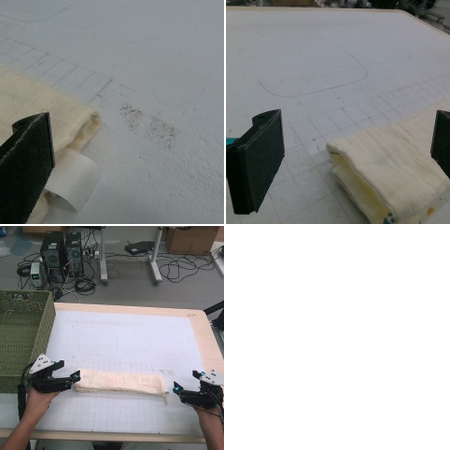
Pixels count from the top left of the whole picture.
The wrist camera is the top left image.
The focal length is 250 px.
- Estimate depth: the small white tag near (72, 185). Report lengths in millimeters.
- Around 155 millimetres.
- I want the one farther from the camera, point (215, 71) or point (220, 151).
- Point (215, 71).
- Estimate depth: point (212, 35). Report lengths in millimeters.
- Around 274 millimetres.
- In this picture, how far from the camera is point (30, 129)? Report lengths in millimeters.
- Around 86 millimetres.
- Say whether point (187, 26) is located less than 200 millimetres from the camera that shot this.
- Nope.
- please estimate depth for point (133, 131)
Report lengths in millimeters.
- Around 184 millimetres.
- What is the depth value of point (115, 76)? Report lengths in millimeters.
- Around 229 millimetres.
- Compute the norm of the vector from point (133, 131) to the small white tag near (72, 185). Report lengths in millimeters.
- Around 58 millimetres.
